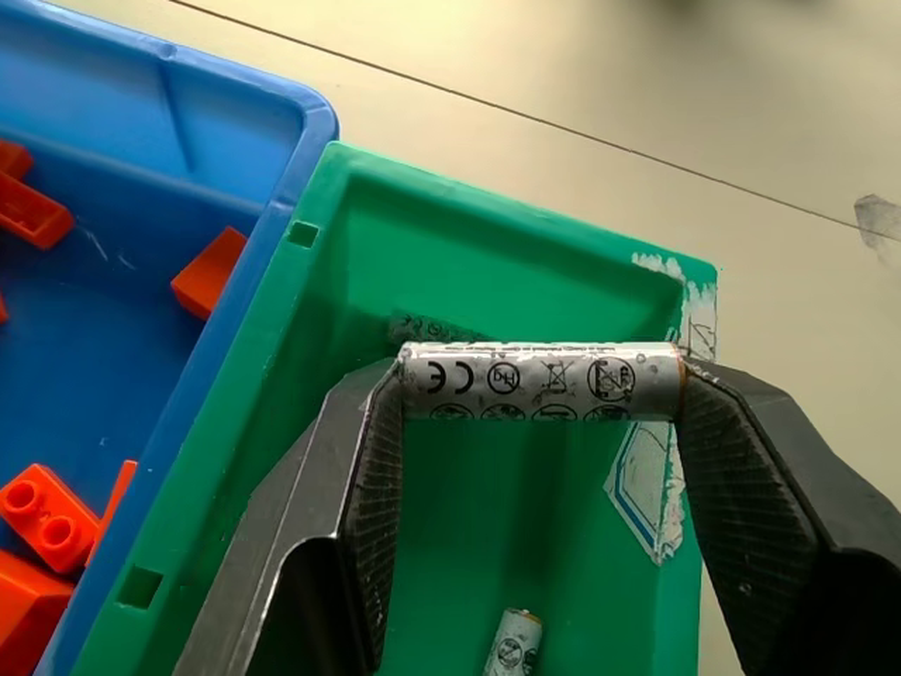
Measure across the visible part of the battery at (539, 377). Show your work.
Actual size ≈ 1.3 cm
Edge pixels: (539, 344), (539, 418)
Size in the image = 418 - 344 = 74 px
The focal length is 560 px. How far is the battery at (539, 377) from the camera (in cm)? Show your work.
Depth = focal length × actual size / size in the image = 560 × 1.3 / 74 = 9.8 cm
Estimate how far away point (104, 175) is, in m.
0.21
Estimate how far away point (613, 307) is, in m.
0.17
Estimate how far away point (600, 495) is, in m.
0.16
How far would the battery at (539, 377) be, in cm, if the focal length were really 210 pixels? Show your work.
Depth = focal length × actual size / size in the image = 210 × 1.3 / 74 = 3.7 cm
